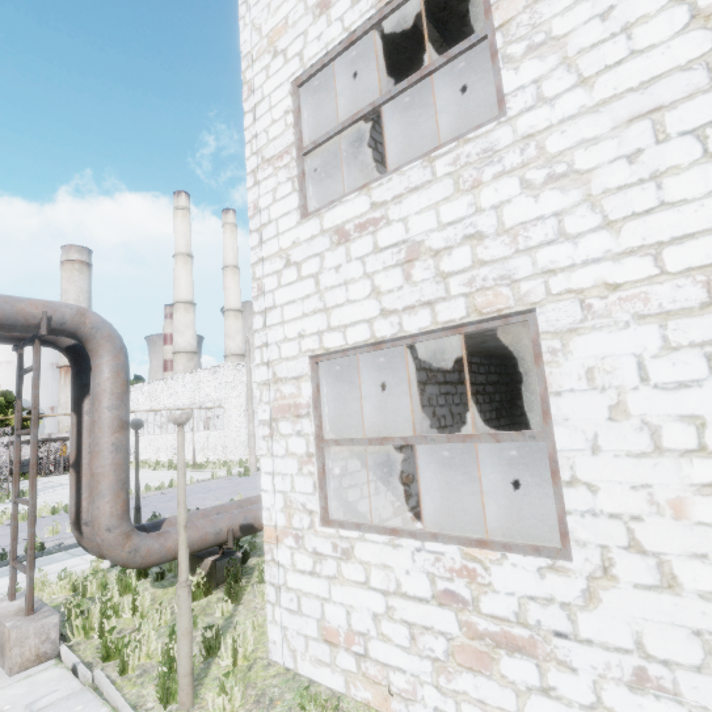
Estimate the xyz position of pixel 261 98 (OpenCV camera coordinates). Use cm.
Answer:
(-145, -395, 644)

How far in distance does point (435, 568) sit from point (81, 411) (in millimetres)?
7044

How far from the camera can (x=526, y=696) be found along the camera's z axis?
11.6 feet

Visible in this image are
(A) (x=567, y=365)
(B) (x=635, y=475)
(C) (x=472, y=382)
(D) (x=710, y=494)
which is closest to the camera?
(D) (x=710, y=494)

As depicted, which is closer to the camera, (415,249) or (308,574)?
(415,249)

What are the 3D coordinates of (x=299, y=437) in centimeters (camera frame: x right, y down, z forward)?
(-73, 106, 550)

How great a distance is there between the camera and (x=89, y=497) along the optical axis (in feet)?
25.4

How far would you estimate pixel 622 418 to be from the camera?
3.20 m

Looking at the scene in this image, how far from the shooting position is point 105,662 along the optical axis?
593 cm

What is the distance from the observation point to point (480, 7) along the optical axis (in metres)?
8.55

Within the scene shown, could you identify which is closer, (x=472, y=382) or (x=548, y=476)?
(x=472, y=382)

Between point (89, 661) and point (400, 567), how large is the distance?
4.98 metres

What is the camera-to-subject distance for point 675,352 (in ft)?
9.85

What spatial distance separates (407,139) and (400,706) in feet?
35.3

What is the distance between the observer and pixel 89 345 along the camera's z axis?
7304mm

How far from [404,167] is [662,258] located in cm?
275

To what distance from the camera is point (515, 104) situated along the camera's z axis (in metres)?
3.85

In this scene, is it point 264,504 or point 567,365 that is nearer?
point 567,365

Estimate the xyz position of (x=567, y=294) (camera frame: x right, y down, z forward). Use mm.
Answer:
(1778, -519, 3493)

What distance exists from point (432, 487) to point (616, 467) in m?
5.90

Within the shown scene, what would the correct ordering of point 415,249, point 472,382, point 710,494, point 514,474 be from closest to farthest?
point 710,494, point 415,249, point 472,382, point 514,474

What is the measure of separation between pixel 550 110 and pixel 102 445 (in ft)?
25.7

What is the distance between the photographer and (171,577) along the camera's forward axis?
29.9 feet
